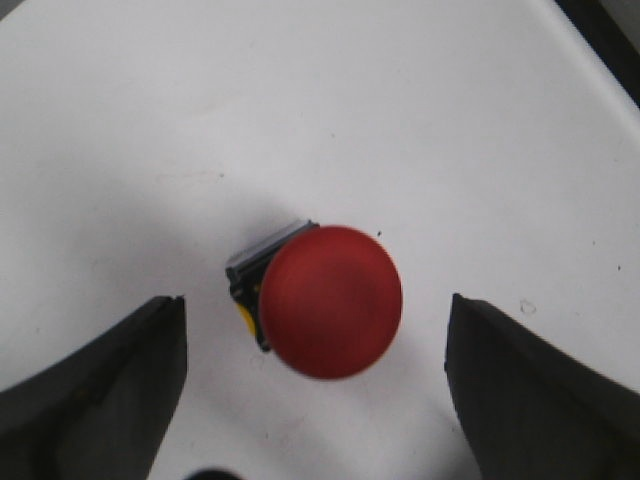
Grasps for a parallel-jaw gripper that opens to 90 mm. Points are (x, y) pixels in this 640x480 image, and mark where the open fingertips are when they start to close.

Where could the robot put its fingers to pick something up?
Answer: [[263, 383], [345, 201]]

